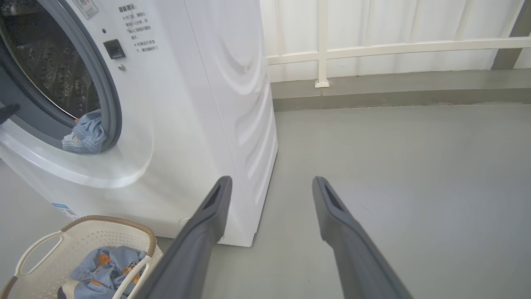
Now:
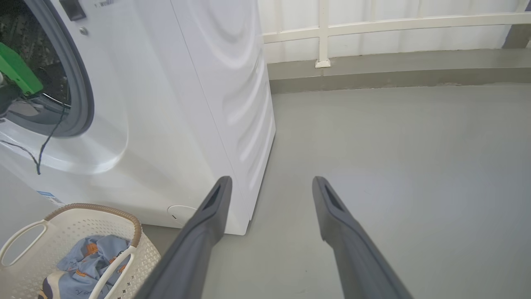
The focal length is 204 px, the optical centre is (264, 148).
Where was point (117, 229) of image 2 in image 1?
[129, 240]
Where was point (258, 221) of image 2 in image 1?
[263, 234]
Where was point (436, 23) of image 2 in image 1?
[427, 47]
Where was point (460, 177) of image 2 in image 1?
[452, 192]
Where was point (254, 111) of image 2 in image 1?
[259, 130]
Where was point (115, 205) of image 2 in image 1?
[128, 218]
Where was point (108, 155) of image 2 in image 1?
[130, 170]
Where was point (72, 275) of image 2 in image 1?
[87, 284]
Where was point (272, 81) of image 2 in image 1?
[275, 100]
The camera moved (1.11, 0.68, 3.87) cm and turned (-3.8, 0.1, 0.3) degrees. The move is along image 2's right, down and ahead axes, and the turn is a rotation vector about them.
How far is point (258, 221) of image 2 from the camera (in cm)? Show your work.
Match in image 1: (263, 234)
Lens distortion: small
Corrected for the turn = (263, 234) rotated by (3.8, -0.1, -0.3) degrees = (263, 218)
Disparity in x = 263 - 258 = 5 px, too small to triangulate
Depth ~ 46.8 cm
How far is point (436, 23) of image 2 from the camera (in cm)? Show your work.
Match in image 1: (427, 47)
Lens distortion: too large to triangulate
Depth ~ 73.7 cm
